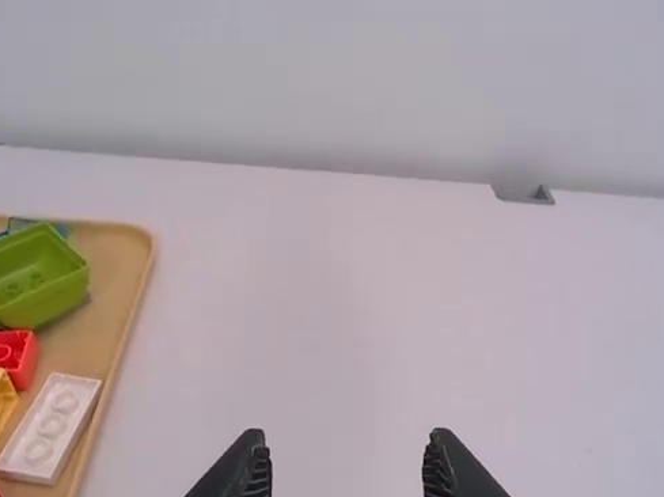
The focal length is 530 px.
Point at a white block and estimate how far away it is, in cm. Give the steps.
Position in the image: (49, 429)
Endpoints: (20, 480), (84, 377)
Span in the image = √((84 − 20)² + (480 − 377)²) = 121 px
Physical span ≈ 6.6 cm
Depth = focal length × physical span / span in the image = 530 × 6.6 / 121 = 28.9 cm
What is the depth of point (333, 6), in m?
0.48
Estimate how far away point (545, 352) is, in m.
0.41
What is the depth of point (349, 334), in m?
0.40
